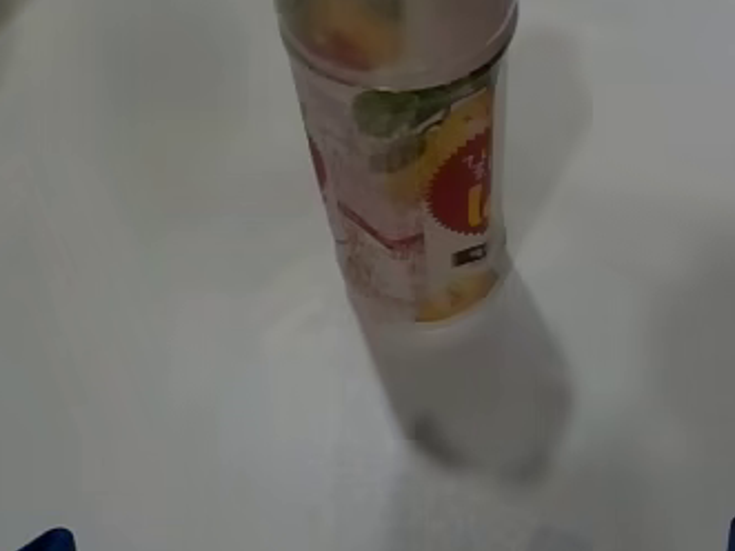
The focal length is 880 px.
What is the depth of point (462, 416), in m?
0.336
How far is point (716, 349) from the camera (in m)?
0.343
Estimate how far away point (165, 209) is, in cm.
39.1
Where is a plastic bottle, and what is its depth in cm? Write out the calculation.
Position in the image: (394, 9)
Endpoints: (280, 22), (514, 22)
Apparent size = 514 - 280 = 234 px
Physical size ≈ 6.2 cm
Distance from the camera = focal length · physical size / apparent size = 880 · 6.2 / 234 = 23.3 cm
